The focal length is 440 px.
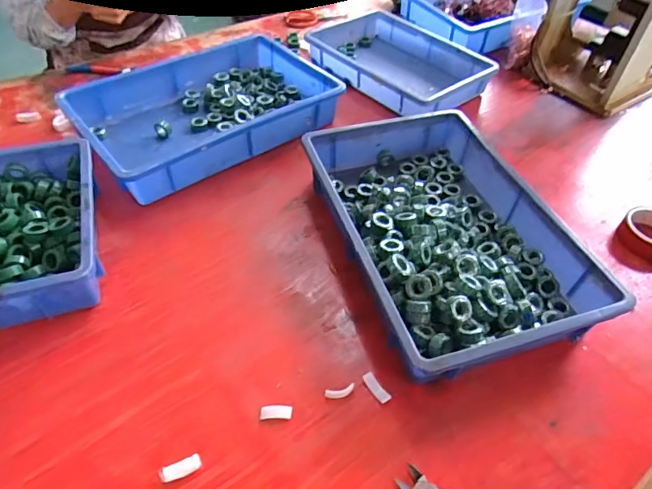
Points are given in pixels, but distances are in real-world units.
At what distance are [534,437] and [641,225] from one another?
1.360 ft

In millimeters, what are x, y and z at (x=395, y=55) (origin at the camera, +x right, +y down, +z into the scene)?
(167, -456, 1075)

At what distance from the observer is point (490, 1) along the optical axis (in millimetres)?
1193

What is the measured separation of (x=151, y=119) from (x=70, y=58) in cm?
50.6

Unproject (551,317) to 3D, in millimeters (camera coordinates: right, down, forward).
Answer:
(286, 93, 553)

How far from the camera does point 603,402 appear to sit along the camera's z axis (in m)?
0.51

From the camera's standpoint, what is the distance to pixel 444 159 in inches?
30.80

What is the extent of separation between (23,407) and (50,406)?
29 mm

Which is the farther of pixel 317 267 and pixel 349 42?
pixel 349 42

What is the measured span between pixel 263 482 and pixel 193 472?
0.07m

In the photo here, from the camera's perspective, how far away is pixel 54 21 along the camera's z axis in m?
1.06

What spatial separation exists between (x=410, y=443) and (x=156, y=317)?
353mm

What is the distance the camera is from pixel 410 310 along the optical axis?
520 millimetres

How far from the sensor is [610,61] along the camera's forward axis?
3.287 ft

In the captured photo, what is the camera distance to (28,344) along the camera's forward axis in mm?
545

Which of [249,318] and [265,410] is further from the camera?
[249,318]

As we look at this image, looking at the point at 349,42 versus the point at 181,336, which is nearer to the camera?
the point at 181,336

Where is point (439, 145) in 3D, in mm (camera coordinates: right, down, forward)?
(204, -178, 797)

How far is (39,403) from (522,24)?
3.879 feet

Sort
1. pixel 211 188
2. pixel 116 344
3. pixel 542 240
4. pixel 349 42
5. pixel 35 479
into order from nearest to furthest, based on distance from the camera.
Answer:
pixel 35 479
pixel 116 344
pixel 542 240
pixel 211 188
pixel 349 42

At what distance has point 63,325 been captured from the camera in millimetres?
563

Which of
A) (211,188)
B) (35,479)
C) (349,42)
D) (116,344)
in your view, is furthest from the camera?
(349,42)

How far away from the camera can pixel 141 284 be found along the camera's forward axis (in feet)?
2.03
